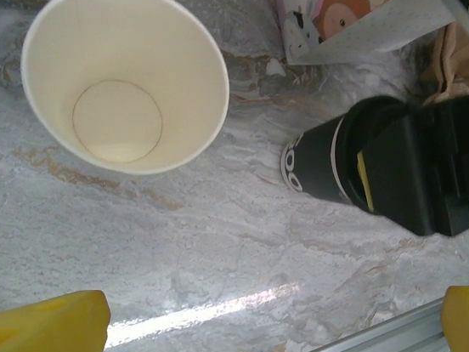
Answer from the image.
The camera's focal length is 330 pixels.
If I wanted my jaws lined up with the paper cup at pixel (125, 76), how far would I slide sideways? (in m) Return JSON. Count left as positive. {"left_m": 0.106}
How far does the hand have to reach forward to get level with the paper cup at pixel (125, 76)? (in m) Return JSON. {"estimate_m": 0.177}
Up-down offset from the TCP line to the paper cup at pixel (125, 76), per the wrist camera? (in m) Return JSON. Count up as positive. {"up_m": 0.037}
